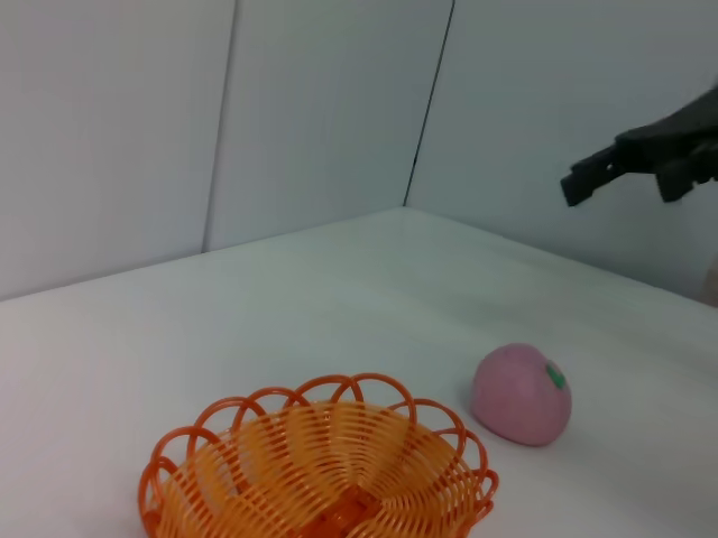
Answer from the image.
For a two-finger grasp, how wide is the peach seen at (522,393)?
6.2 cm
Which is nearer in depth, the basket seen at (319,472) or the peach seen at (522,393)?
the basket
